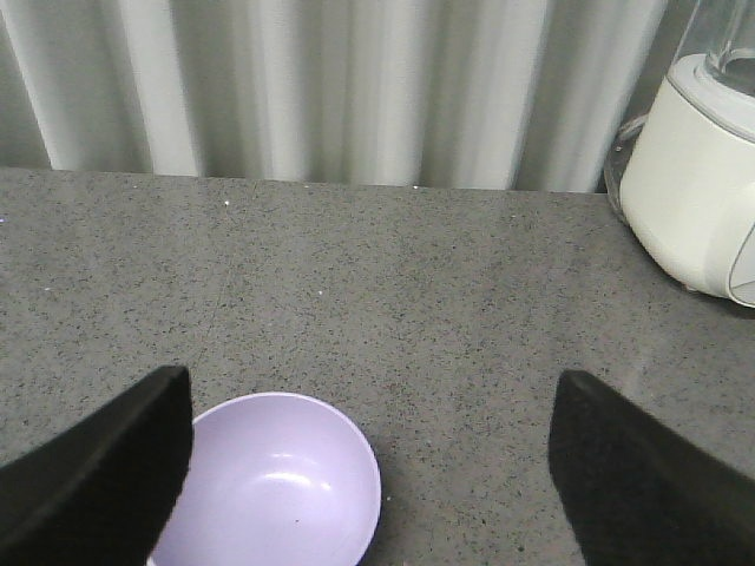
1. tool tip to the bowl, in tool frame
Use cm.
6.0 centimeters left, then 20.1 centimeters down, then 20.4 centimeters forward
